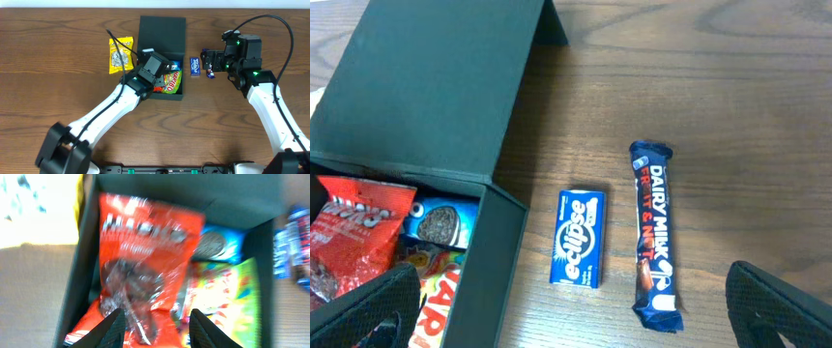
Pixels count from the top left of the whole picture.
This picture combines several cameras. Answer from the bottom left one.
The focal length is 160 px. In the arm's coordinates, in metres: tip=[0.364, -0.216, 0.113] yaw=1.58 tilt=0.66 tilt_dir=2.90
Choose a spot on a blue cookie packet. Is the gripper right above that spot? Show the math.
Blue cookie packet: pixel (218, 246)
Where the gripper would land: (145, 308)
Error right in the picture ≈ 0.092 m
Error up in the picture ≈ 0.069 m
Picture right, in the arm's axes = (cos(yaw), sin(yaw)) = (cos(1.58), sin(1.58)) = (-0.009, 1.000)
Picture up, in the arm's axes = (-sin(yaw), cos(yaw)) = (-1.000, -0.009)
Move = error right × picture right + error up × picture up = 0.092 × (-0.009, 1.000) + 0.069 × (-1.000, -0.009) = (-0.070, 0.091) m
New position = tip + move = (0.364, -0.216) + (-0.070, 0.091) = (0.294, -0.125) m
Length of the move = √((-0.070)² + 0.091²) = 0.115 m
Lined up (within 0.02 m)? 0.115 ≥ 0.02, so no
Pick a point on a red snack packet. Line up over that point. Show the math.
Red snack packet: pixel (140, 256)
Where the gripper would land: (145, 308)
Error right in the picture ≈ -0.005 m
Error up in the picture ≈ 0.047 m
Picture right, in the arm's axes = (cos(yaw), sin(yaw)) = (cos(1.58), sin(1.58)) = (-0.009, 1.000)
Picture up, in the arm's axes = (-sin(yaw), cos(yaw)) = (-1.000, -0.009)
Move = error right × picture right + error up × picture up = -0.005 × (-0.009, 1.000) + 0.047 × (-1.000, -0.009) = (-0.047, -0.005) m
New position = tip + move = (0.364, -0.216) + (-0.047, -0.005) = (0.317, -0.221) m
Length of the move = √((-0.047)² + (-0.005)²) = 0.047 m
Lined up before moving (within 0.02 m)? 0.047 ≥ 0.02, so no
